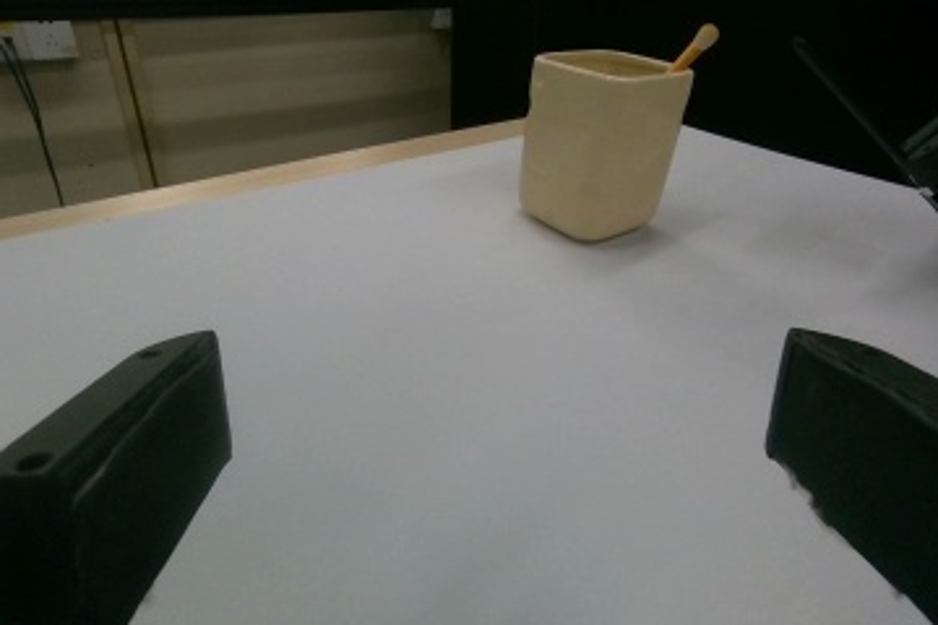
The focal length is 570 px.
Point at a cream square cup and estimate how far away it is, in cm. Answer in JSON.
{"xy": [603, 144], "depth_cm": 34.8}
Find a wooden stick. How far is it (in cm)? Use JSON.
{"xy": [694, 45], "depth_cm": 35.3}
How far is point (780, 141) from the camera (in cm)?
94.0
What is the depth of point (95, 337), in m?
0.281
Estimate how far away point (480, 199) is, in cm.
44.6
